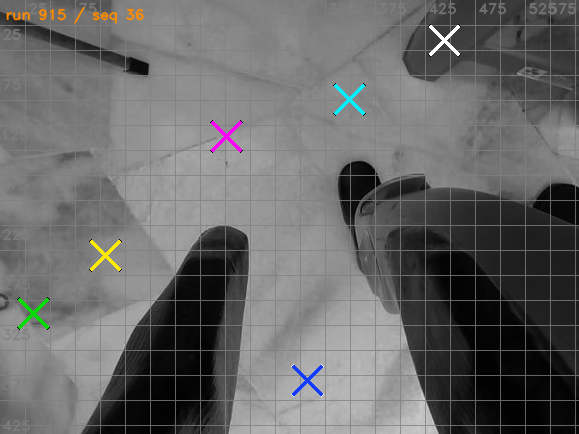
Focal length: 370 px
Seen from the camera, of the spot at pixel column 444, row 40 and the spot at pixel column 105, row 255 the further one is the spot at pixel column 105, row 255.
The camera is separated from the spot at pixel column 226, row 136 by 24.4 in.
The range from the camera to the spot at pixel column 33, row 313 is 27.5 in.
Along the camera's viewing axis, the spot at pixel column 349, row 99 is 23.6 in out.
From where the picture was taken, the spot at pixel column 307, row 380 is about 25.9 in away.
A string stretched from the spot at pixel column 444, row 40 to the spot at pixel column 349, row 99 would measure 6.9 in.
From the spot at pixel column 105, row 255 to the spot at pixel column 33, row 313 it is 7.7 in.
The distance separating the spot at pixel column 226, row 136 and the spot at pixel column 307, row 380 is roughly 17.8 in.
